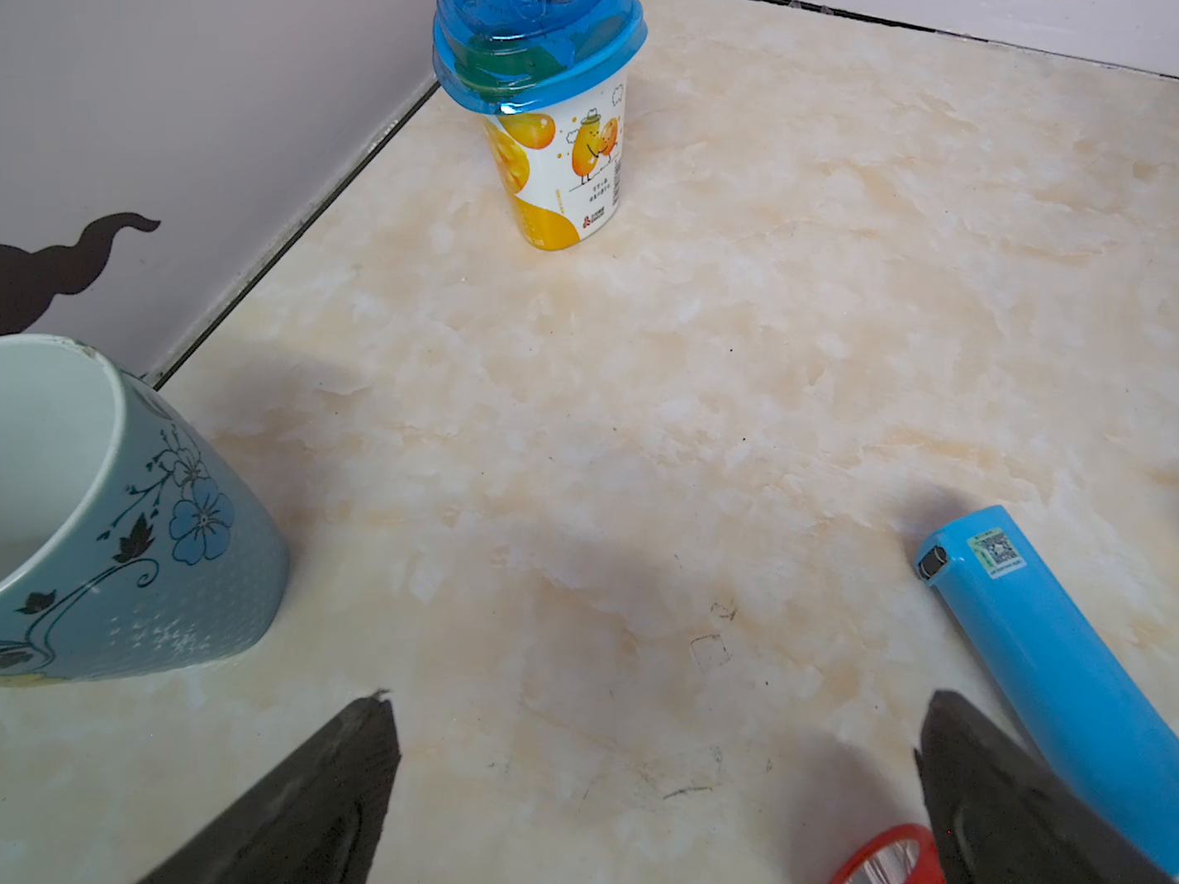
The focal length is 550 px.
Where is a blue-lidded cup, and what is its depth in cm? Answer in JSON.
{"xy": [539, 29], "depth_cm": 22.8}
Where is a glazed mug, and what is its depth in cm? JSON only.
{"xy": [66, 545], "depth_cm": 12.8}
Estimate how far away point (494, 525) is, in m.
0.236
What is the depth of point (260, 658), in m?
0.211
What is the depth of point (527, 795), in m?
0.189
